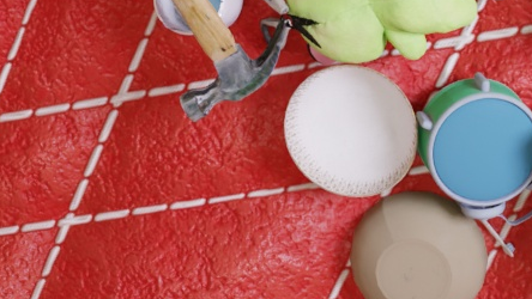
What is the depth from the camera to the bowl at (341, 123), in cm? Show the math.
Edges: (283, 130), (416, 130)
Actual size across the line of sight ≈ 14.0 cm
Size in pixels = 416 − 283 = 133 px
Focal length ≈ 1100 px
Distance = focal length × actual size / size in pixels = 1100 × 14.0 / 133 = 115.8 cm
